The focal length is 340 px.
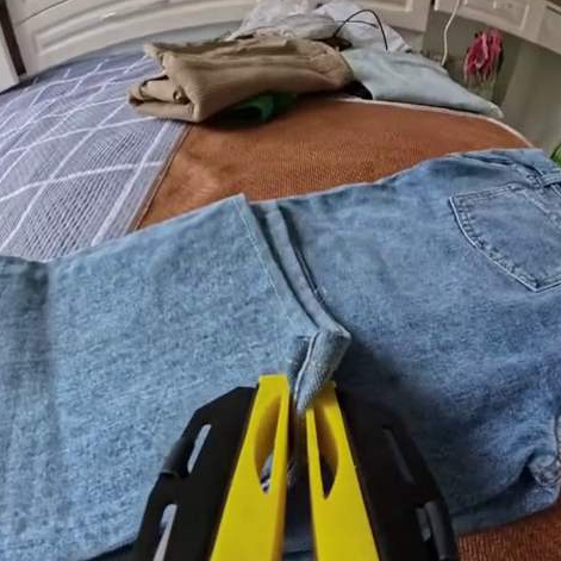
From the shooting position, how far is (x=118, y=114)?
4.542 ft

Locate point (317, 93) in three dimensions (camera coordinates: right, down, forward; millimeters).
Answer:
(138, -785, 1321)

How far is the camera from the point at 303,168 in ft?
2.867

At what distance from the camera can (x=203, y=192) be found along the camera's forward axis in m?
0.812

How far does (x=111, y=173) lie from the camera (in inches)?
38.15

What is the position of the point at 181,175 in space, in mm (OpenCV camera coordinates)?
(-260, -289, 884)

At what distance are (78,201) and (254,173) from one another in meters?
0.505

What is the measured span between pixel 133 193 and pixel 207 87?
458mm

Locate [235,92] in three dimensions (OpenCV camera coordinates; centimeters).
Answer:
(-15.5, -65.0, 108.9)

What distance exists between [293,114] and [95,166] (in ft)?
2.216

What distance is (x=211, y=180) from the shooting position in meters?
0.846

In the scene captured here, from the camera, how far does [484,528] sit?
0.279 meters

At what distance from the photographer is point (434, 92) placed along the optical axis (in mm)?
1357

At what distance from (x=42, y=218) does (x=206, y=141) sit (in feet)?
1.746

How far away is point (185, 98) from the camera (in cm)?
105.2

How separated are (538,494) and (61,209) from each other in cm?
123.2

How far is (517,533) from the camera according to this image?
266mm

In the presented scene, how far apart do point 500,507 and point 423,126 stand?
1.201 m
